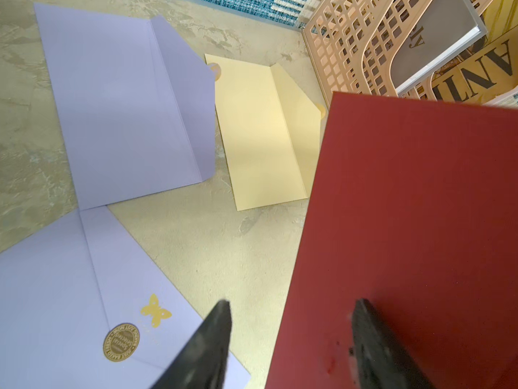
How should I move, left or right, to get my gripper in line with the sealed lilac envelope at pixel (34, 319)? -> Left
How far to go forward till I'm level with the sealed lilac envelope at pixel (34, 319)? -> 5.1 centimetres
